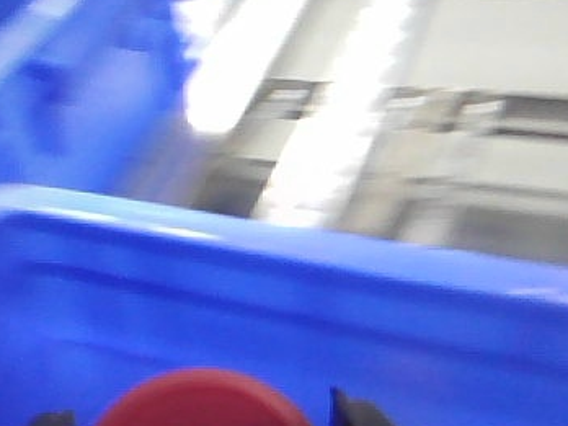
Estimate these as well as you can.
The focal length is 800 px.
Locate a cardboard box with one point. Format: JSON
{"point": null}
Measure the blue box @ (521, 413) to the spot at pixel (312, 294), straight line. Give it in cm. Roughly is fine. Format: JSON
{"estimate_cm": 8}
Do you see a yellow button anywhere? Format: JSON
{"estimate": false}
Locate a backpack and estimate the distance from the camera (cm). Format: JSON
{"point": null, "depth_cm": null}
